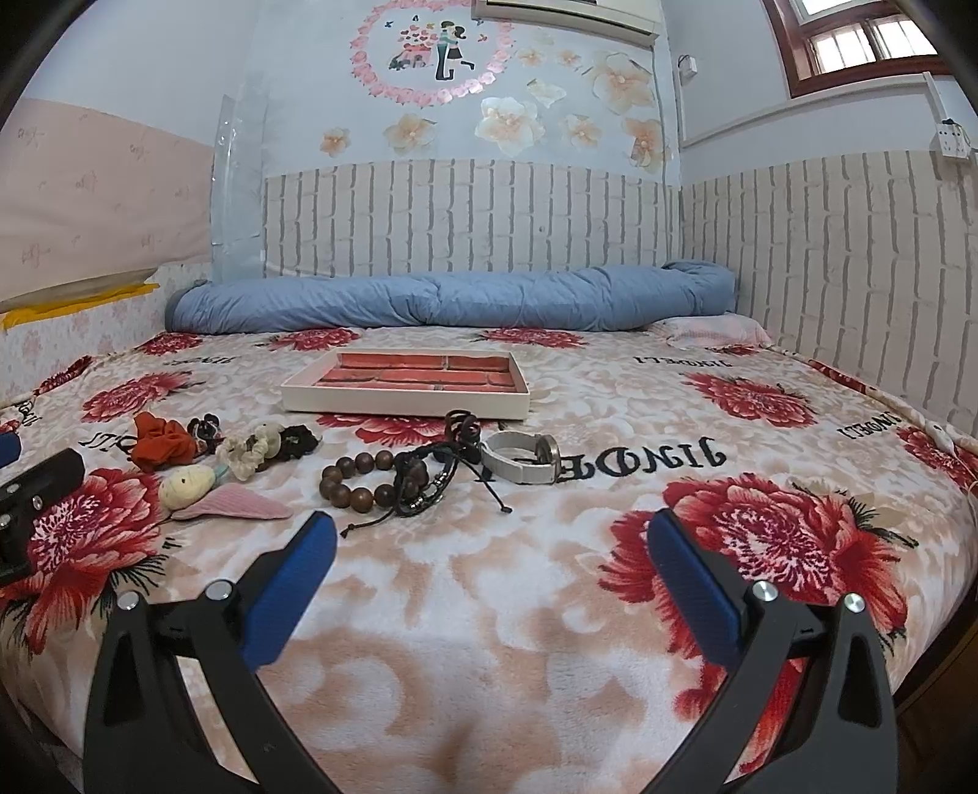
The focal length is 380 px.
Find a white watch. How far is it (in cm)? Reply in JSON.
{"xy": [544, 469], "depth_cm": 33.2}
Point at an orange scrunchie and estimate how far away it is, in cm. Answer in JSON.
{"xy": [171, 442], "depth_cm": 27.7}
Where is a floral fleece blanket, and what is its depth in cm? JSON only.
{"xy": [474, 649], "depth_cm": 16.0}
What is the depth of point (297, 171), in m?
1.22
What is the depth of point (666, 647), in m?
0.15
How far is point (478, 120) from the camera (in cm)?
122.7
